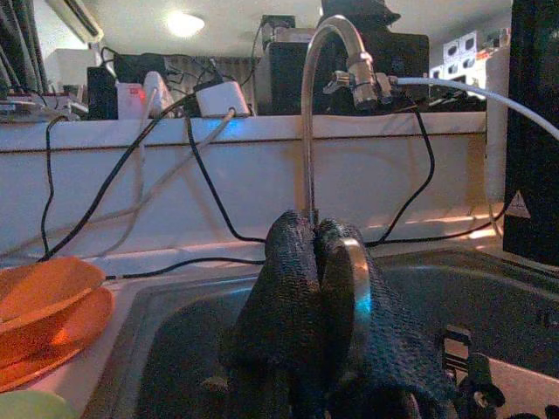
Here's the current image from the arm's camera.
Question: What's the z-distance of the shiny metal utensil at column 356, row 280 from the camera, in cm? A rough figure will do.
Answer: 6 cm

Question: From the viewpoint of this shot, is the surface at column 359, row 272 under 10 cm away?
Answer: yes

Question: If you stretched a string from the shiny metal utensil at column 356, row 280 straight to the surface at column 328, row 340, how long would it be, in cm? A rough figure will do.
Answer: 1 cm

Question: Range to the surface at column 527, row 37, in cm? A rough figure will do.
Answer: 49 cm

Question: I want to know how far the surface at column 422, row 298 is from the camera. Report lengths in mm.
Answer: 546 mm

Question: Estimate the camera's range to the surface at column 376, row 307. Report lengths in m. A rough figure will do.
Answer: 0.06 m

